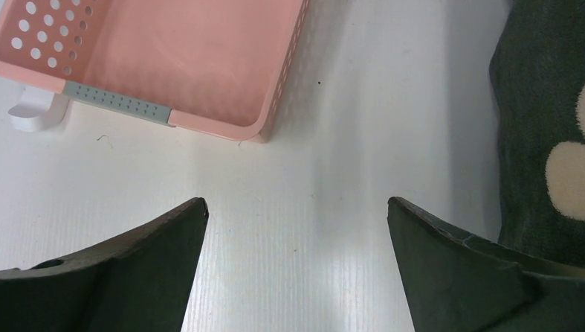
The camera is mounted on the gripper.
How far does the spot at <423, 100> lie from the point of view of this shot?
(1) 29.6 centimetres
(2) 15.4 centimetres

1

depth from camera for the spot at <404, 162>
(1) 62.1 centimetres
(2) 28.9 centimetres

2

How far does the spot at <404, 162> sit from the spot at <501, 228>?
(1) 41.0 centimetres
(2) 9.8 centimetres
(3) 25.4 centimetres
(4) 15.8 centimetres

2

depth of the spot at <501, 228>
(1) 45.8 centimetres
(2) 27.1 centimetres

2

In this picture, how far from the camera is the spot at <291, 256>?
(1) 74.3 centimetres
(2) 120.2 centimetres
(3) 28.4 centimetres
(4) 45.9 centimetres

3

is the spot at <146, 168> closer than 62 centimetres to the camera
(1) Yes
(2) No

1

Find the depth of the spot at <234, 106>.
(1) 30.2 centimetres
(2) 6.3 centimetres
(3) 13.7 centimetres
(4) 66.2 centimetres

1

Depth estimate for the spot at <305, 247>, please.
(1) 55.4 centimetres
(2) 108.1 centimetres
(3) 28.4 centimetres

3

